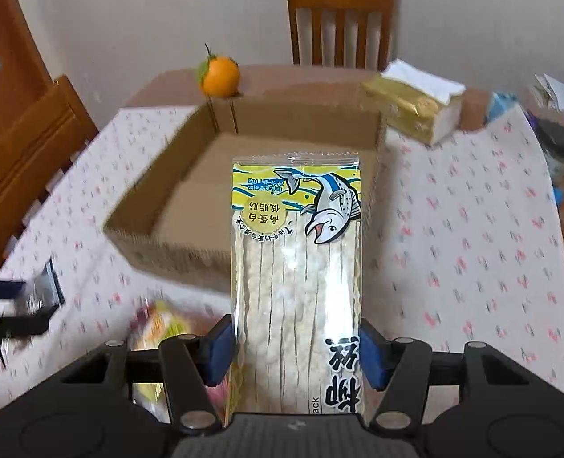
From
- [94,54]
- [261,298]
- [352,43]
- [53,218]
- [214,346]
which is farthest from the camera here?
[94,54]

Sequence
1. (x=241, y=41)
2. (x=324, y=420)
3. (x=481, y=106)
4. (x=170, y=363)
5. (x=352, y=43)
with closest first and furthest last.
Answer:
1. (x=324, y=420)
2. (x=170, y=363)
3. (x=481, y=106)
4. (x=352, y=43)
5. (x=241, y=41)

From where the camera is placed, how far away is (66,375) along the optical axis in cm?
6.5

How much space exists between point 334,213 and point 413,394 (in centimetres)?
8.5

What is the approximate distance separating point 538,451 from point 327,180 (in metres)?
0.122

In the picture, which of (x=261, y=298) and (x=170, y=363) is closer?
(x=170, y=363)

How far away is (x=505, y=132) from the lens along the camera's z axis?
1.269 ft

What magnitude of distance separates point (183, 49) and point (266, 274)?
1537mm

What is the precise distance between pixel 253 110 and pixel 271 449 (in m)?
0.440

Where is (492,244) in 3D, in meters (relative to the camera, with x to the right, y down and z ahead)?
(0.243, 0.015, 0.327)

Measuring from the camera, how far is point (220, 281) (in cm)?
30.2

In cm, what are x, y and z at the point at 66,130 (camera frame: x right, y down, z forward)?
(-44.1, -20.7, 55.3)

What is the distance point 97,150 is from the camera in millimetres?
536

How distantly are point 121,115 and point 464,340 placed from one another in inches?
27.42

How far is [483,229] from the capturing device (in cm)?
34.2

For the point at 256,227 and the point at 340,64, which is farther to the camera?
the point at 340,64

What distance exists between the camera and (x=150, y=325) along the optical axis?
277 mm

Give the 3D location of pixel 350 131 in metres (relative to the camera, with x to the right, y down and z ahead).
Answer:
(0.089, -0.128, 0.415)

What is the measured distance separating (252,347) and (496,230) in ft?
1.136

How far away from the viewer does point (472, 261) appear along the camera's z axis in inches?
12.52

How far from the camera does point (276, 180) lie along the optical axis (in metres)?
0.142

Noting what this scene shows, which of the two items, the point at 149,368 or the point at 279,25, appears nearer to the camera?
the point at 149,368

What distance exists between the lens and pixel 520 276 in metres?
0.297
